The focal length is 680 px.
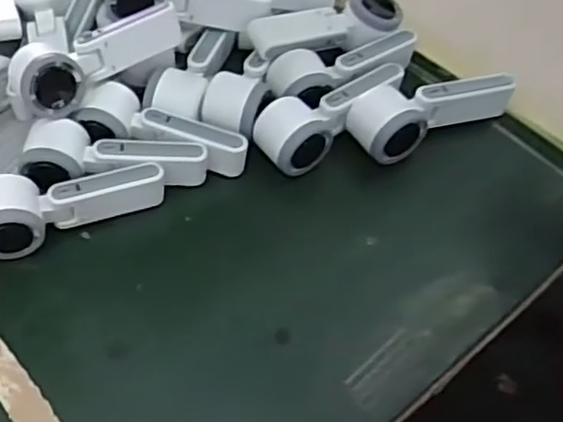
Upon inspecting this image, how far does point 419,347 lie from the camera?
56.1cm

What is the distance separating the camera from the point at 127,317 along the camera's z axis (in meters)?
0.551

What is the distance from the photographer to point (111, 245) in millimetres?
587

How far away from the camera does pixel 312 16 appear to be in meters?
0.694

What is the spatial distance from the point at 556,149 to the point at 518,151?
0.036 m

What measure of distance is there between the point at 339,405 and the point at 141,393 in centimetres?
15.0

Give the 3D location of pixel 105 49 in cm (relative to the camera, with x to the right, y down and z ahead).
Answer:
(-16.2, -14.9, 60.7)

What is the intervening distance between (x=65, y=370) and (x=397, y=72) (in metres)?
0.423

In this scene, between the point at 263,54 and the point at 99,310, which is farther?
the point at 263,54

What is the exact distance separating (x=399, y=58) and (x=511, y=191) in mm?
169

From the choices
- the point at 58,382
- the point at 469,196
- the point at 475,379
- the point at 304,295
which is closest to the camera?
the point at 58,382

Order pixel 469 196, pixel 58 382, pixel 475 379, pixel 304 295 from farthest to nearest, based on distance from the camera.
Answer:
1. pixel 475 379
2. pixel 469 196
3. pixel 304 295
4. pixel 58 382

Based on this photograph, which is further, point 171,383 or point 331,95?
point 331,95

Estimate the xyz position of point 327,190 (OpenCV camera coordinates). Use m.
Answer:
(0.041, -0.019, 0.654)

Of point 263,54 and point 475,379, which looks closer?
point 263,54

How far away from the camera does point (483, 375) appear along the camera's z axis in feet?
4.406

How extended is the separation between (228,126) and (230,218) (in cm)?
8.7

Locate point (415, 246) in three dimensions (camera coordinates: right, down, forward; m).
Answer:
(0.113, 0.031, 0.617)

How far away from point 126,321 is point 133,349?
0.089 feet

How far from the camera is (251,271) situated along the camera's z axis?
23.61 inches

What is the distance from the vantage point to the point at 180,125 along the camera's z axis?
0.619 metres

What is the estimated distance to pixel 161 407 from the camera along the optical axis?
507 mm

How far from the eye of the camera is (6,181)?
1.828ft
